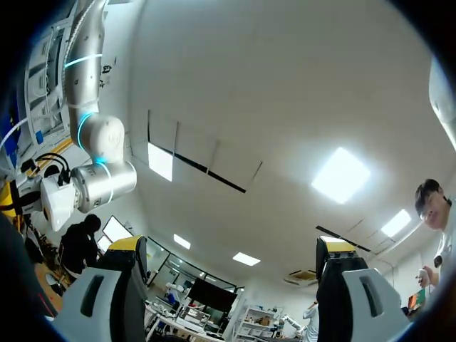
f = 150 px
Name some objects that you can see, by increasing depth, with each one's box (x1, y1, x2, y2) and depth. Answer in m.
- square ceiling light: [311, 147, 370, 204], 1.345 m
- black monitor: [188, 279, 237, 312], 1.540 m
- square ceiling light: [148, 143, 173, 182], 2.409 m
- ceiling air conditioner: [283, 270, 317, 287], 3.120 m
- square ceiling light: [232, 252, 260, 266], 3.335 m
- square ceiling light: [174, 234, 191, 249], 4.184 m

